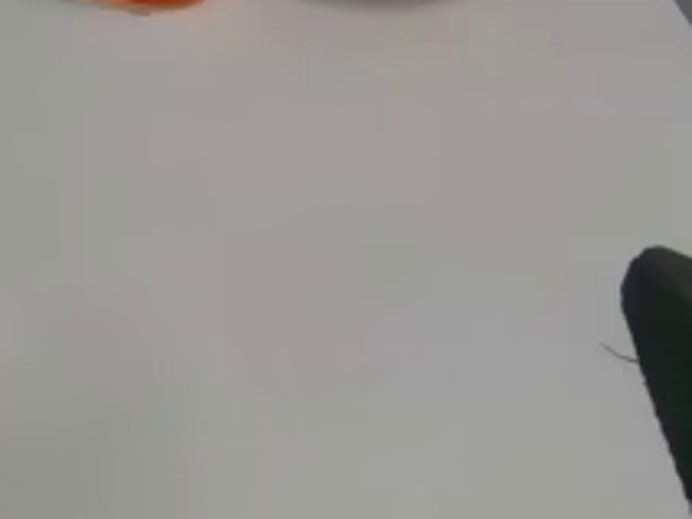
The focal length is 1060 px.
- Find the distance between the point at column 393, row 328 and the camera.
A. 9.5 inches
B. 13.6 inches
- B. 13.6 inches
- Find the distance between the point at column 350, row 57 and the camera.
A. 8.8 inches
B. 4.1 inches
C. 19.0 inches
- C. 19.0 inches
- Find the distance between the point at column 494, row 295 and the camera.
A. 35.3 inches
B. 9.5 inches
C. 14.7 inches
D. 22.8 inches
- C. 14.7 inches
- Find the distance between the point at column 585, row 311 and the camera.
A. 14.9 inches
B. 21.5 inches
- A. 14.9 inches
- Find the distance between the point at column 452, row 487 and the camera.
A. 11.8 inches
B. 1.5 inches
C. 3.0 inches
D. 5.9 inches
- A. 11.8 inches
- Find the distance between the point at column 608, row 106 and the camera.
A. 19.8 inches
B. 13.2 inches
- A. 19.8 inches
